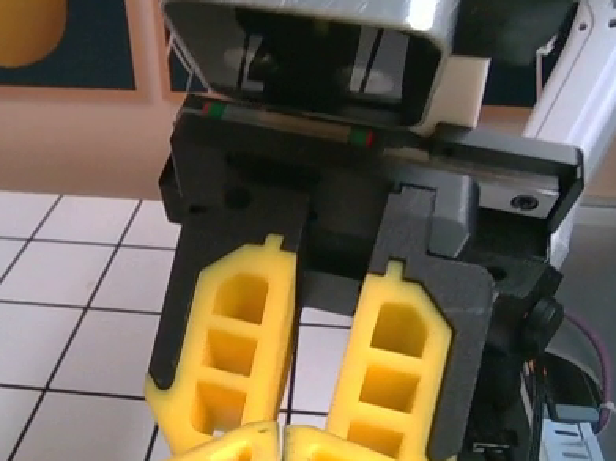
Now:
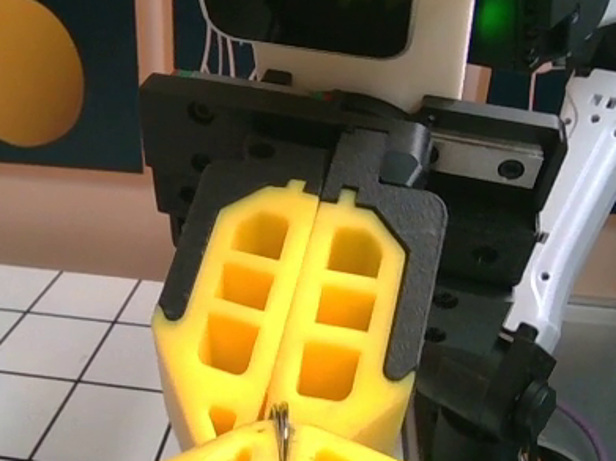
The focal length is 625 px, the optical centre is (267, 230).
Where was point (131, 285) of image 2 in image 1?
[132, 206]
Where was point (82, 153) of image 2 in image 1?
[71, 71]
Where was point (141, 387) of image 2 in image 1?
[151, 311]
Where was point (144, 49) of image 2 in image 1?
out of view
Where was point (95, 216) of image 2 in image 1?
[90, 136]
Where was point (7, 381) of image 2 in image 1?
[17, 311]
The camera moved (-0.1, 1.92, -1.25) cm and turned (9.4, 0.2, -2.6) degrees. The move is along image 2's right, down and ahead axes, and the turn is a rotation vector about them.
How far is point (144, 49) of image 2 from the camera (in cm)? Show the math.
Match in image 1: out of view, so can't triangulate
Estimated depth ≈ 70.8 cm
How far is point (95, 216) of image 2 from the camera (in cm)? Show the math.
Match in image 1: (90, 136)
Lens distortion: small
Without the rotation = (90, 136) rotated by (-9.4, -0.2, 2.6) degrees = (92, 231)
Disparity in y = 231 - 216 = 15 px
Pixels from centre = 231 - 230 = 1 px
Depth = (focal length × move down - pixels from centre × move ahead) / disparity = (625 × 1.92 - 1 × (-1.25)) / 15 = (1200 - (-1.25)) / 15 = 1201.25 / 15 = 80.1 cm
